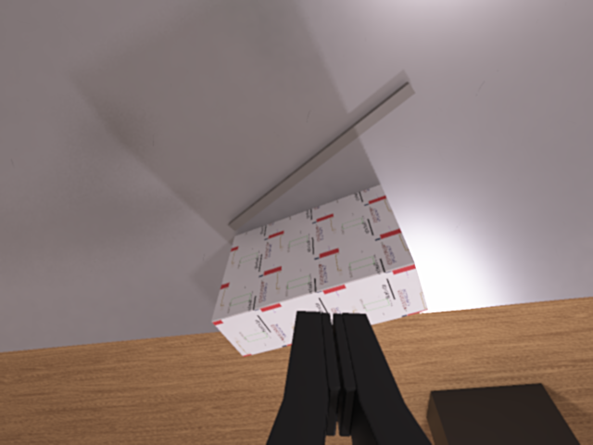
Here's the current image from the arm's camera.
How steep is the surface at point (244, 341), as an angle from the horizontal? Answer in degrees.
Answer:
About 0 deg
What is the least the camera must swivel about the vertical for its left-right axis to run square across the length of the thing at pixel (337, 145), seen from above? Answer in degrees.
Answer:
About 48 deg
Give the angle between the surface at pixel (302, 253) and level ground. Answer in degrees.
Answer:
About 90 deg
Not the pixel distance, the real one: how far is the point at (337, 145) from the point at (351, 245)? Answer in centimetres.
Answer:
About 10.4 centimetres
